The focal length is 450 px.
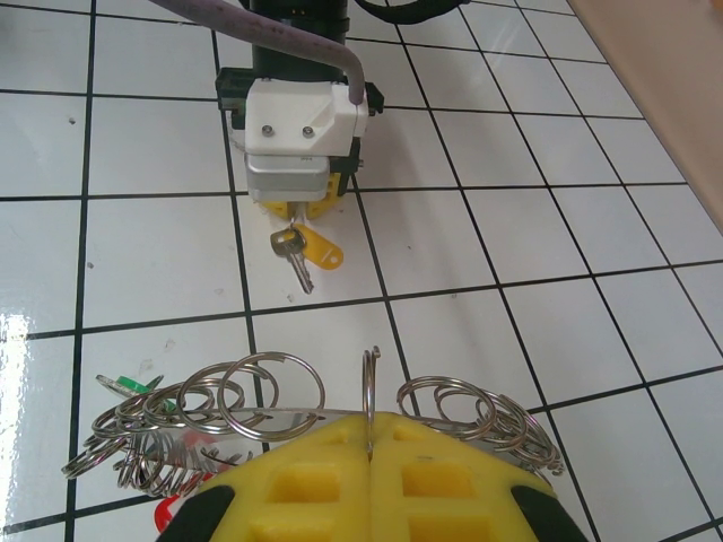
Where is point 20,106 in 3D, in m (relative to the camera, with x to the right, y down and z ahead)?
(-0.251, -0.125, 0.327)

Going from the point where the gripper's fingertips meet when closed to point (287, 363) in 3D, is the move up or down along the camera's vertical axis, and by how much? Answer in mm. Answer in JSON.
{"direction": "down", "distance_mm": 22}

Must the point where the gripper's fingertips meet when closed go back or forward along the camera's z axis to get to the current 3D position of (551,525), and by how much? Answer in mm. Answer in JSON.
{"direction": "back", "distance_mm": 38}

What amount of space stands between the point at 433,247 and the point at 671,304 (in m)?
0.234

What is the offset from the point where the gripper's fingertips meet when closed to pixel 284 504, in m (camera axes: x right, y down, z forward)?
(-0.012, -0.004, -0.033)

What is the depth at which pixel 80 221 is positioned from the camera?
29.7 centimetres

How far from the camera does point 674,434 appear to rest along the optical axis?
0.340 m

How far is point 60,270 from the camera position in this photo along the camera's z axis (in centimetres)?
27.9

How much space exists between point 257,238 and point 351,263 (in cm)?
7.2

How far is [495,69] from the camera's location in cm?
51.0

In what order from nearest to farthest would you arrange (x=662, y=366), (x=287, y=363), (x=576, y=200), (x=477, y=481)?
(x=477, y=481), (x=287, y=363), (x=662, y=366), (x=576, y=200)

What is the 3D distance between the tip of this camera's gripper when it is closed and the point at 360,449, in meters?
0.019

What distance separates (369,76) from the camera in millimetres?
446

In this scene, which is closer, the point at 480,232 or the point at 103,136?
the point at 103,136

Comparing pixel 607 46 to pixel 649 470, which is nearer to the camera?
pixel 649 470

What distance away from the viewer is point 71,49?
364mm

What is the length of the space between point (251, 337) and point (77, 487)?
0.120m

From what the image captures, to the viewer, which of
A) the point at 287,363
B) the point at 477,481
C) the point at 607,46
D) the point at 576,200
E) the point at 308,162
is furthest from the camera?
the point at 607,46

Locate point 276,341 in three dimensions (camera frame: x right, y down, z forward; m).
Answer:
(-0.056, 0.043, 0.293)

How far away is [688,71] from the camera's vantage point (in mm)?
536

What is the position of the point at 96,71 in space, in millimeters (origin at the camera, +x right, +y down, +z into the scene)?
(-216, -166, 360)

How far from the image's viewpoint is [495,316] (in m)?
0.348

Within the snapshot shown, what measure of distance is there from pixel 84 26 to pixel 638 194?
555mm

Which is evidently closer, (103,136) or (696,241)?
(103,136)

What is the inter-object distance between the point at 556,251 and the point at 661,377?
13.3 centimetres

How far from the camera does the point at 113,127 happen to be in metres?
0.340

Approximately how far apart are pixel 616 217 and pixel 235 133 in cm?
37.1
